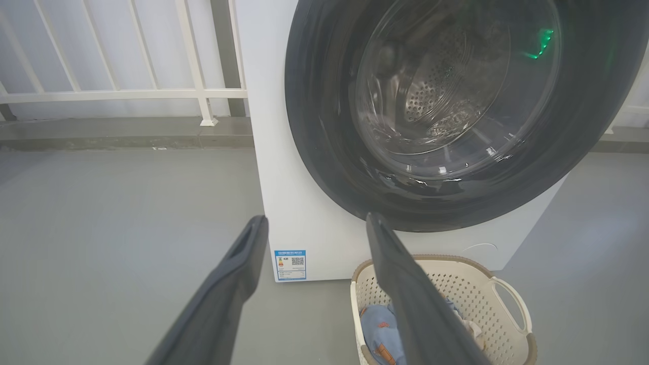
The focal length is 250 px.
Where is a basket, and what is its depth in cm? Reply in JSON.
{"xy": [465, 282], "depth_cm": 51.4}
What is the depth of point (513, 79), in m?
0.382
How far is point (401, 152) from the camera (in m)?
0.451
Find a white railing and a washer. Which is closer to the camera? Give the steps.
White railing: at (199, 93), depth ≈ 99.0 cm
Washer: at (433, 104), depth ≈ 42.6 cm
Depths: 42.6 < 99.0
Closer: washer
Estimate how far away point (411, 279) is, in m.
0.072
